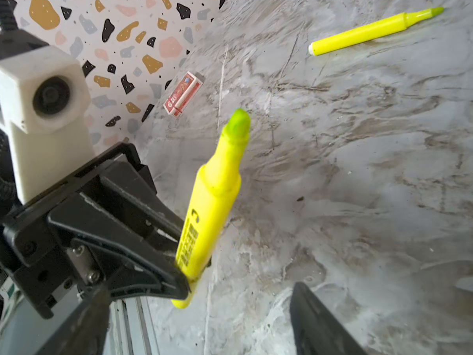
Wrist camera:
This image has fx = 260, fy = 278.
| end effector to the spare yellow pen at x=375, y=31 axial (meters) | 0.225 |
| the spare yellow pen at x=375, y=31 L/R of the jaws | right |
